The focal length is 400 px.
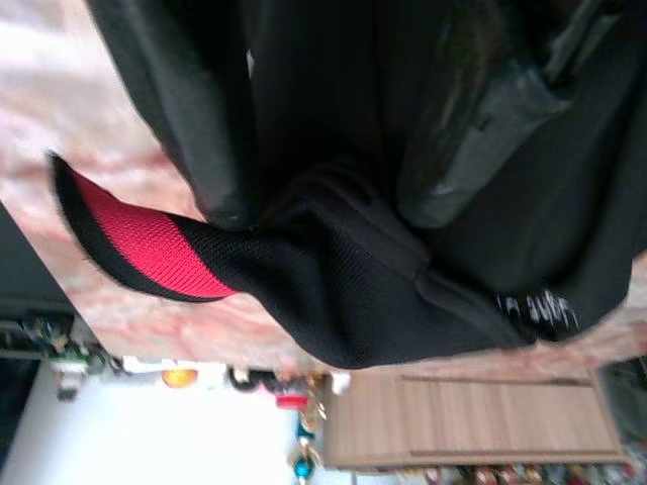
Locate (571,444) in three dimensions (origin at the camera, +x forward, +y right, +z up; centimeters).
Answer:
(91.1, 56.5, -44.5)

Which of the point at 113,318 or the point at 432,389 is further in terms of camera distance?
the point at 432,389

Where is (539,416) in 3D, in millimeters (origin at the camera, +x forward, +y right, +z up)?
(924, 498, -387)

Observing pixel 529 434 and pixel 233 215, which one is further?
pixel 529 434

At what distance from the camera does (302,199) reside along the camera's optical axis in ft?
0.325

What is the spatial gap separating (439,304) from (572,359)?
875mm

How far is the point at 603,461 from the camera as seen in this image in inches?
35.87

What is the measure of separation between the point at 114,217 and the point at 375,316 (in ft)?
0.223

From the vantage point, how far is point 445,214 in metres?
0.085

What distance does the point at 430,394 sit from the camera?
89.8 centimetres

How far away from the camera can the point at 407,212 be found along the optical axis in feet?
0.298

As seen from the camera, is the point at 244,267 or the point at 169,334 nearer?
the point at 244,267

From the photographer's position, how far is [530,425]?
0.912 meters

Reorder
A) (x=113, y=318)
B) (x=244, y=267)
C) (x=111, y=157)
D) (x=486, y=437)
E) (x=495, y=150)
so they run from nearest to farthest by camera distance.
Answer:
(x=495, y=150) → (x=244, y=267) → (x=111, y=157) → (x=113, y=318) → (x=486, y=437)

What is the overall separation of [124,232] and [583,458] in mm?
1139

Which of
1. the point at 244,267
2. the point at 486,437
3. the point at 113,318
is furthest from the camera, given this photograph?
the point at 486,437

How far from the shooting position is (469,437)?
2.885ft

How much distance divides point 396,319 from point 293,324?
3.0cm

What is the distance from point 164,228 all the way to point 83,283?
47.4 cm

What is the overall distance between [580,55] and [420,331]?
0.077 metres

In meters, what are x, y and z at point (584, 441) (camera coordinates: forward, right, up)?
(0.921, 0.601, -0.442)

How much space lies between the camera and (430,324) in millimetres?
116

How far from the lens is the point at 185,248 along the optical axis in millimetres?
84
